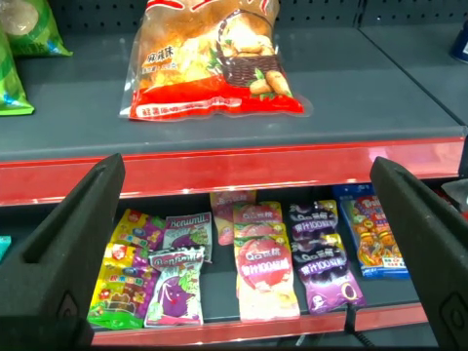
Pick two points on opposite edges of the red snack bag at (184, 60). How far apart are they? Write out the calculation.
True size ≈ 15.0 cm
Endpoints: (132, 60), (278, 60)
Apparent size = 278 - 132 = 146 px
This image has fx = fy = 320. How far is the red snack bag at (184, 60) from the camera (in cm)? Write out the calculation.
Depth = focal length * true size / apparent size = 320 * 15.0 / 146 = 32.9 cm
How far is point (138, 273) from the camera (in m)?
0.650
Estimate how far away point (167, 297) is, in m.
0.605
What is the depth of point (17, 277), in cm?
7.3
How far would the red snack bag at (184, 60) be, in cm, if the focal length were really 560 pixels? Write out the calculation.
Depth = focal length * true size / apparent size = 560 * 15.0 / 146 = 57.5 cm
